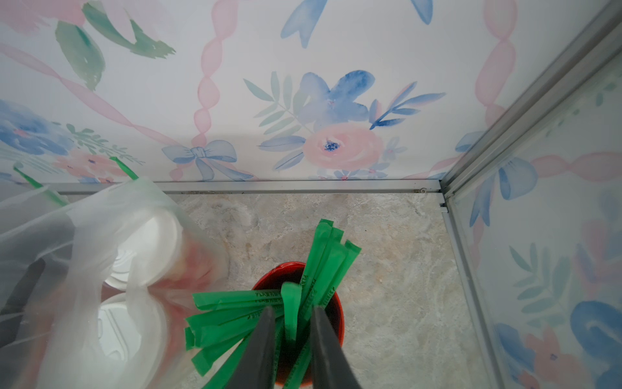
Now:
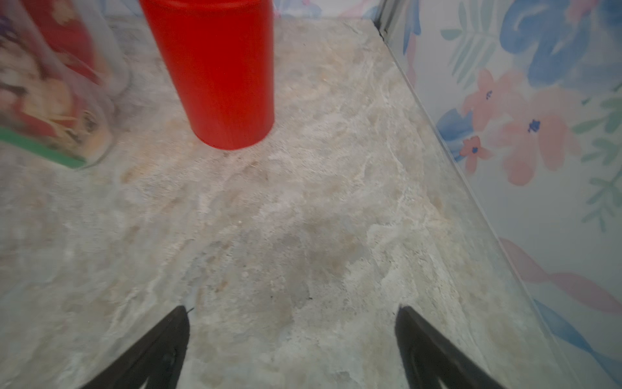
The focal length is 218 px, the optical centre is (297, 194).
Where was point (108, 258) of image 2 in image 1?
out of view
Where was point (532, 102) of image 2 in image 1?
out of view
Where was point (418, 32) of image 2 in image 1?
[486, 223]
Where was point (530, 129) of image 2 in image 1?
out of view
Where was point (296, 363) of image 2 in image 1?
out of view
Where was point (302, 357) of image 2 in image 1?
out of view
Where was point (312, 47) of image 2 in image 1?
[372, 231]
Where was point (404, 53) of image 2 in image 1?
[470, 228]
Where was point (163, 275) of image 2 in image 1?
out of view
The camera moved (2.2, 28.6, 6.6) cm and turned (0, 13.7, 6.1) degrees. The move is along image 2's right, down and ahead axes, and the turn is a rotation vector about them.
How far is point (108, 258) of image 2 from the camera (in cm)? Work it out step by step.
Same point in image 1: out of view, so can't triangulate
Depth by eye ~ 20.0 cm
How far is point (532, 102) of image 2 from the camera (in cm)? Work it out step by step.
Same point in image 1: out of view, so can't triangulate
Depth by eye ~ 23.6 cm
